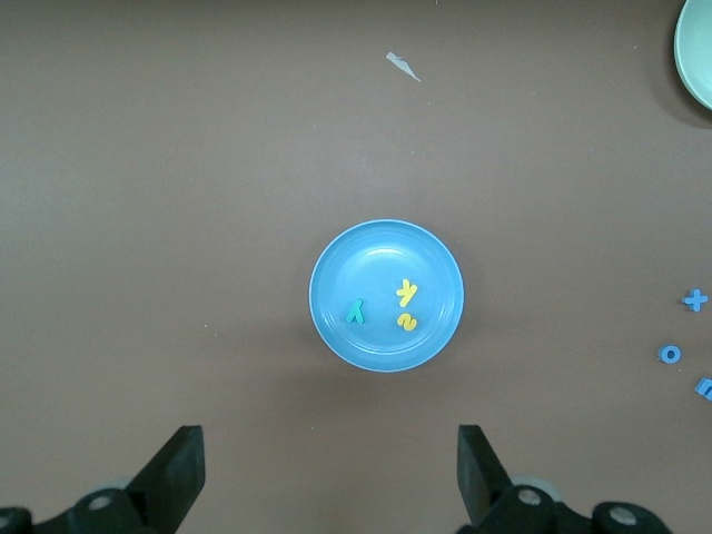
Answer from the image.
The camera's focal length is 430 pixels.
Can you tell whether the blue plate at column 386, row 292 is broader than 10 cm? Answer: yes
